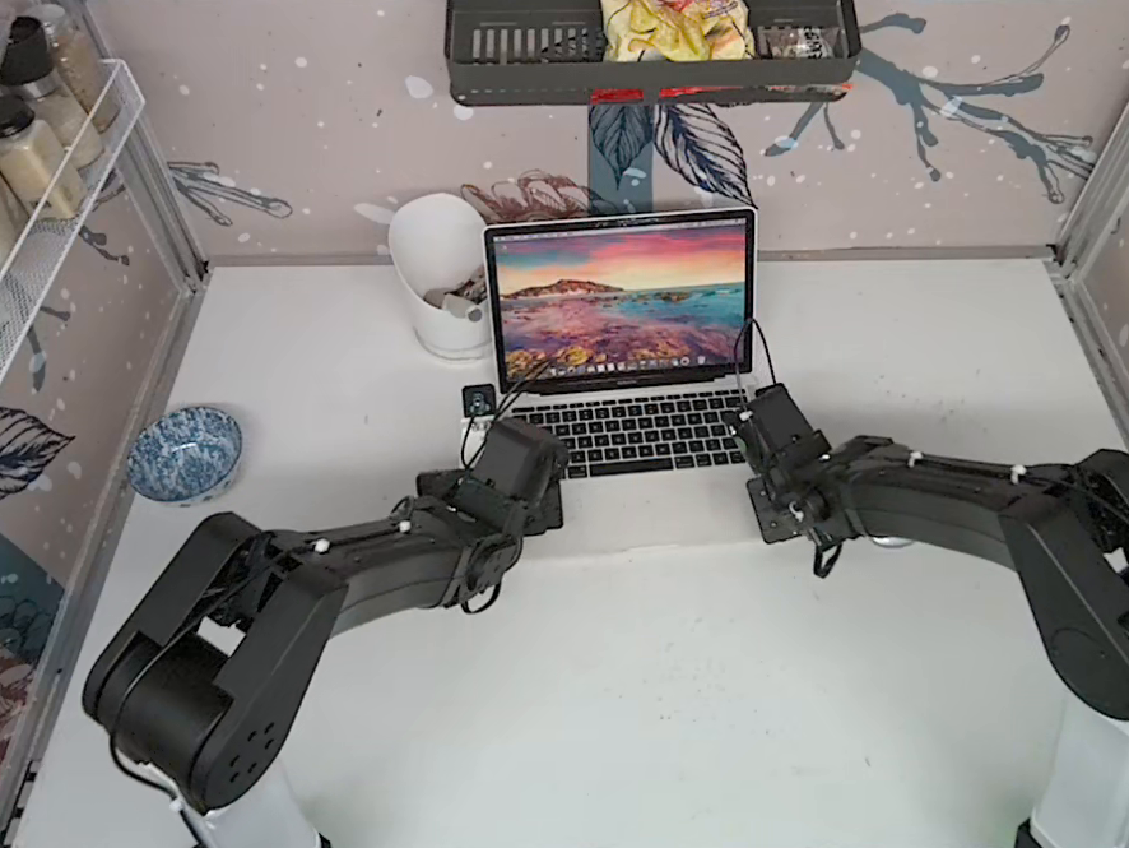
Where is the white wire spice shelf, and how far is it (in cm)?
(26, 120), 76.1 cm
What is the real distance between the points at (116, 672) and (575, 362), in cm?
65.9
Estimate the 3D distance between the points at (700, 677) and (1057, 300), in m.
0.70
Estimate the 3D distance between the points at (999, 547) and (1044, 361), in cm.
65.3
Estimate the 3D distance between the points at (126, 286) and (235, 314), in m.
0.13
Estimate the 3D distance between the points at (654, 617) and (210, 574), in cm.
52.5
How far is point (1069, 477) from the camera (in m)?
0.56
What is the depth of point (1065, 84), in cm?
111.2
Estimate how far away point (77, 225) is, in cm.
82.7
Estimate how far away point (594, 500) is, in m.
1.00
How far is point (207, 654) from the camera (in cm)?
48.6
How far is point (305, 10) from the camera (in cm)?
103.0
